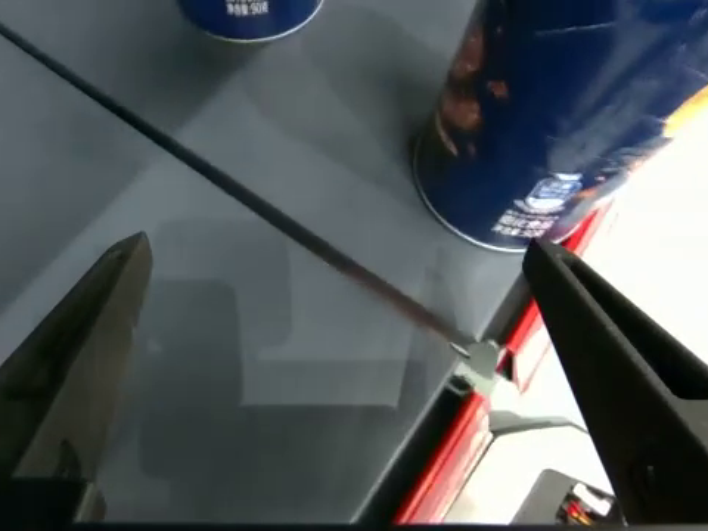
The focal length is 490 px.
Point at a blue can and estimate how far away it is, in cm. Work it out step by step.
Position in the image: (241, 21)
Opposite edges: (191, 21), (307, 21)
Apparent span = 307 − 191 = 116 px
Physical span ≈ 4.9 cm
Depth = focal length × physical span ÷ apparent span = 490 × 4.9 ÷ 116 = 20.7 cm
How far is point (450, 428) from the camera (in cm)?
15.7
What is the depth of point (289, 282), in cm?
17.0
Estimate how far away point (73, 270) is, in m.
0.17
